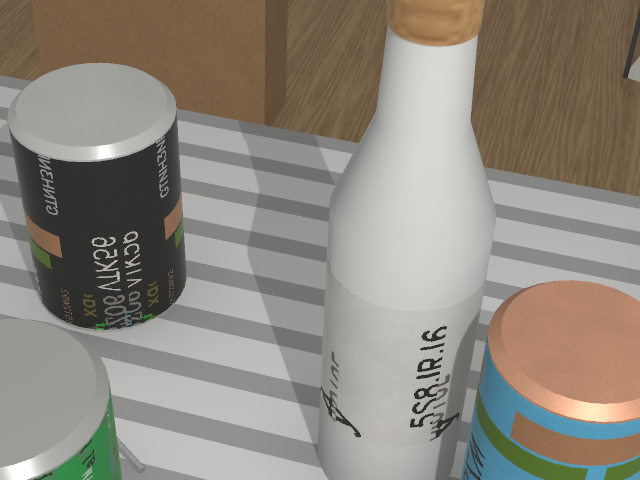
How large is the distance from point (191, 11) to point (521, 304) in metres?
1.603

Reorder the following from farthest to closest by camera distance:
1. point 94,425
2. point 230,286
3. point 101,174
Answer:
point 230,286 > point 101,174 > point 94,425

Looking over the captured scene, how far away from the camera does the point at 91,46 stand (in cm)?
202.2

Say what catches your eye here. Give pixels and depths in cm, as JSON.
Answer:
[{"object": "can", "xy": [101, 193], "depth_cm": 48.7}]

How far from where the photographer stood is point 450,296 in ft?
1.308

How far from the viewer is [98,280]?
519 mm

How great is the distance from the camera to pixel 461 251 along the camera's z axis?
0.387 m

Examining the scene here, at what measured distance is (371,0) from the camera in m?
2.452

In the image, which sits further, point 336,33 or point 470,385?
point 336,33

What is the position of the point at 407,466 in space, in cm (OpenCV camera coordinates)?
(3.5, 9.2, 45.8)

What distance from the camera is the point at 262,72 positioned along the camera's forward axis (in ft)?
6.419

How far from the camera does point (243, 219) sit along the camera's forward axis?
24.17 inches

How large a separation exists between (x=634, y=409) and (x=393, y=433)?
0.362 feet

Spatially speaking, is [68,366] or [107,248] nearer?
[68,366]

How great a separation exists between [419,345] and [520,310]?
0.041 m

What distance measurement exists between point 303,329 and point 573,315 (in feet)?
0.619

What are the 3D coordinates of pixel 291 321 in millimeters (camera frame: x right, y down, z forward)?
(-14, 40, 556)

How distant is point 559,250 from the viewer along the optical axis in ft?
1.979
